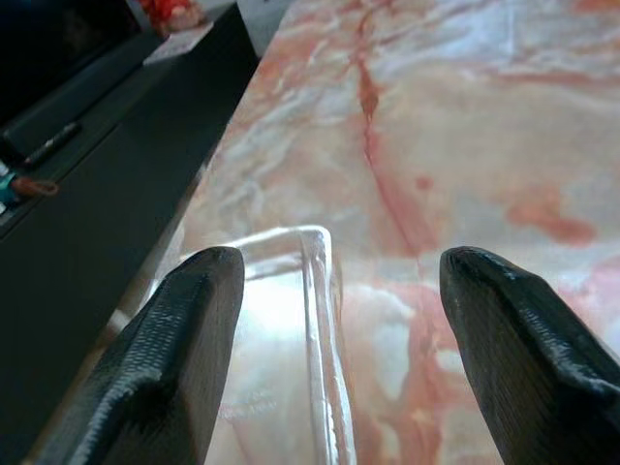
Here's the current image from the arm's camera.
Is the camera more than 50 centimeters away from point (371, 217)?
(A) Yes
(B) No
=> (B) No
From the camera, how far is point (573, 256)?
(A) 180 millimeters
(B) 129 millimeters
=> (A) 180 millimeters
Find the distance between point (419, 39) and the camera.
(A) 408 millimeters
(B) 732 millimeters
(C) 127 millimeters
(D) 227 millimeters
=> (A) 408 millimeters
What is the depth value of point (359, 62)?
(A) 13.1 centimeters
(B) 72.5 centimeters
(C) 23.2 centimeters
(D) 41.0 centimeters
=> (D) 41.0 centimeters
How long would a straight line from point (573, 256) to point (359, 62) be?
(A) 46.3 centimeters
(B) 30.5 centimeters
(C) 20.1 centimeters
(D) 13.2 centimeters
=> (B) 30.5 centimeters
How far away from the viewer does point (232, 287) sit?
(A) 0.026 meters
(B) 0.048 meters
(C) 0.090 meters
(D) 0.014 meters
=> (C) 0.090 meters
